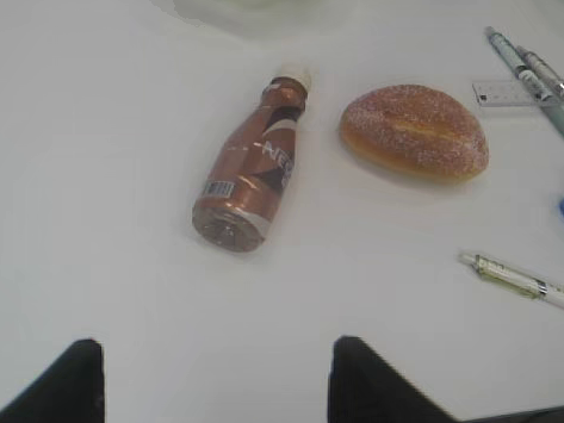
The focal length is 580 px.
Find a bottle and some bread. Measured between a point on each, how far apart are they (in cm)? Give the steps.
Bottle: pixel (253, 174), depth: about 41.7 cm
Bread: pixel (416, 132), depth: about 44.2 cm
Offset in the image plane: about 12.9 cm
Depth offset = 44.2 - 41.7 = 2.5 cm
Distance = sqrt(offset in the image plane^2 + depth offset^2) = sqrt(12.9^2 + 2.5^2) = 13.1 cm
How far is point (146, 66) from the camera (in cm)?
53.7
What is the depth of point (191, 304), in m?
0.427
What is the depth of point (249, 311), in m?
0.427
